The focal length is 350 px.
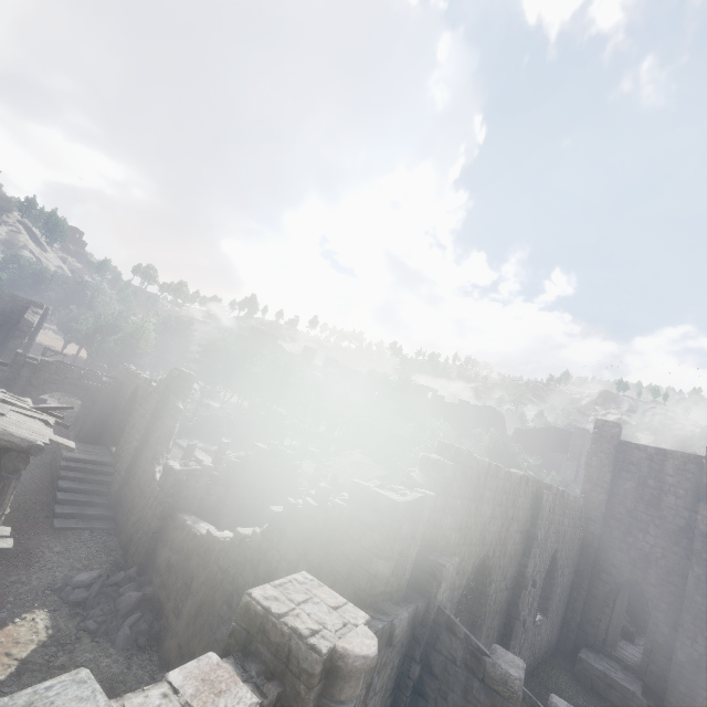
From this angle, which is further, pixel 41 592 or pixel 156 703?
pixel 41 592

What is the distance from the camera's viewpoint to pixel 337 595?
5.21m

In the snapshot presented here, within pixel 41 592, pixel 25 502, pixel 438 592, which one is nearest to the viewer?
pixel 438 592

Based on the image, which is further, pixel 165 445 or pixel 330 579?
pixel 165 445

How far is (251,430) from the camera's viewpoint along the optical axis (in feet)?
124

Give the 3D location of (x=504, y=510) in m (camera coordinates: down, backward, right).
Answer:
(5.22, -11.73, 5.00)

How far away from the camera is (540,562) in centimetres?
1525

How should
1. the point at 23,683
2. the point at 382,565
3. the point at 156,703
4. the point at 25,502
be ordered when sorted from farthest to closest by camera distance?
the point at 25,502, the point at 23,683, the point at 382,565, the point at 156,703

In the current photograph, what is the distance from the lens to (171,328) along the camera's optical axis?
64.2 metres

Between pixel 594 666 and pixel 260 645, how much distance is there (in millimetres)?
21245

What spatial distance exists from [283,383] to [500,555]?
5136cm

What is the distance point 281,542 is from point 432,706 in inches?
184

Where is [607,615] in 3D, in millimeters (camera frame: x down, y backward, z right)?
(14067, -18953, 13593)

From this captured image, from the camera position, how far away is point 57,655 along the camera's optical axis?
9.58 metres

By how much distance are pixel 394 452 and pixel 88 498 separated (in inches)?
859

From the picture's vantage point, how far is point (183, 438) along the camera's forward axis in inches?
1228

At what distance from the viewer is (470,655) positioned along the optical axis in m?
7.45

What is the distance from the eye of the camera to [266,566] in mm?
9273

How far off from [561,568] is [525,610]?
19.4 ft

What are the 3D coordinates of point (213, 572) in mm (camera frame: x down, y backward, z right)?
(6562, -10578, -4182)

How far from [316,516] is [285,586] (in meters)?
3.76

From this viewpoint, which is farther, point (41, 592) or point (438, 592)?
point (41, 592)

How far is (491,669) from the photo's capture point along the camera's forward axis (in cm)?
718
